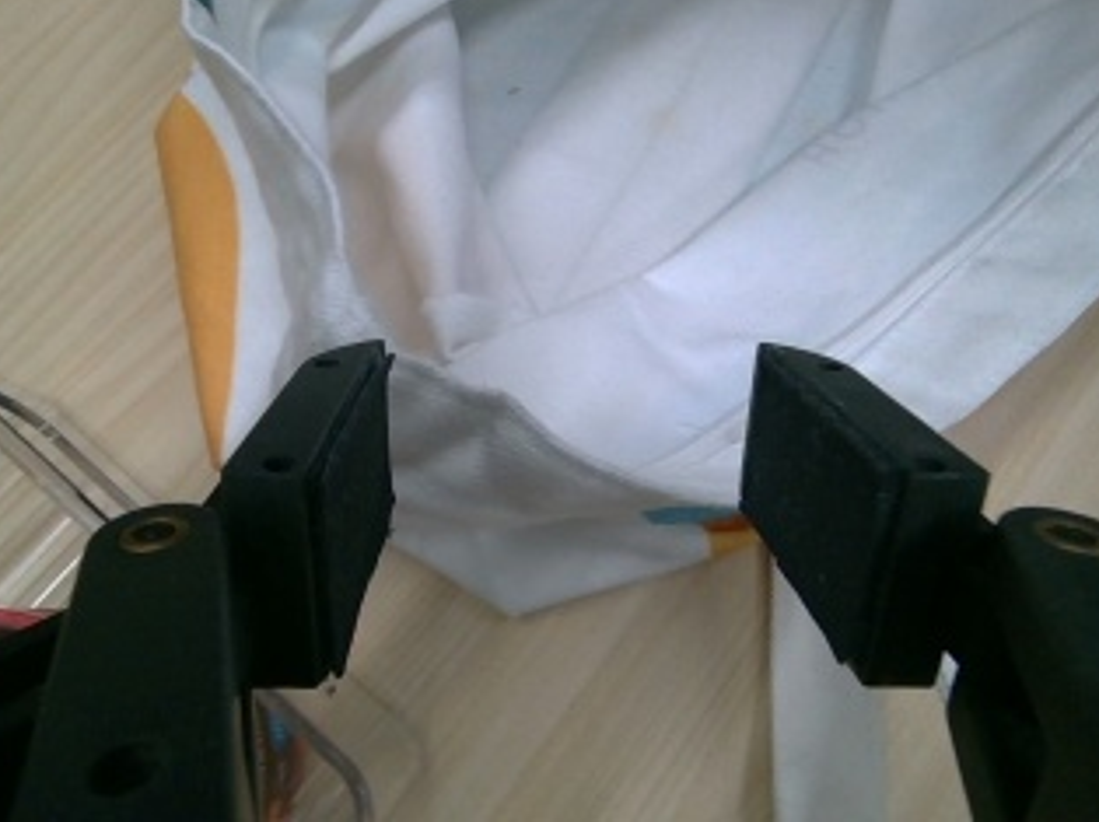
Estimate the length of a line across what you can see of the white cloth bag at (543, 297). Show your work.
Physical size: about 20.9 cm
Endpoints: (187, 297), (1093, 297)
Apparent size = 1093 - 187 = 906 px
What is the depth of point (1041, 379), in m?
0.210
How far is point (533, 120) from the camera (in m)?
0.240
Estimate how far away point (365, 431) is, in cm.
9.0
